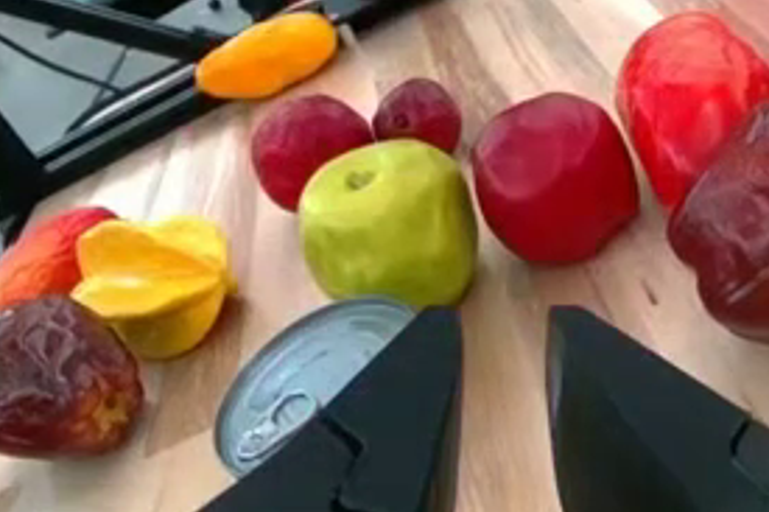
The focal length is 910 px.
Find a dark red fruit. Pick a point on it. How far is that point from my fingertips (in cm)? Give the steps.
Where the fingertips would meet: pixel (508, 340), depth ≈ 10.9 cm
Dark red fruit: pixel (420, 113), depth ≈ 47.7 cm
Forward = object depth - fingertip depth = 47.7 - 10.9 = 36.8 cm
Right of the fingertips ≈ -1.0 cm
Down from the fingertips ≈ -5.6 cm
Total distance = √(forward² + right² + down²) = √(36.8² + (-1.0)² + (-5.6)²) = 37.2 cm
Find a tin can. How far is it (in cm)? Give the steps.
Position in the image: (320, 351)
Edges: (219, 452), (373, 297)
Size in pixels = √((373 - 219)² + (452 - 297)²) = 218 px
Real size ≈ 8.0 cm
Distance = focal length · real size / size in pixels = 910 · 8.0 / 218 = 33.4 cm
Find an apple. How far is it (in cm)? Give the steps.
Position in the image: (390, 225)
Edges: (300, 223), (473, 223)
Size in pixels = 473 - 300 = 173 px
Real size ≈ 7.1 cm
Distance = focal length · real size / size in pixels = 910 · 7.1 / 173 = 37.3 cm
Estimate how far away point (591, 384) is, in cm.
8.4
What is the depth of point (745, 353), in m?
0.291
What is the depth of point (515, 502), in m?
0.285
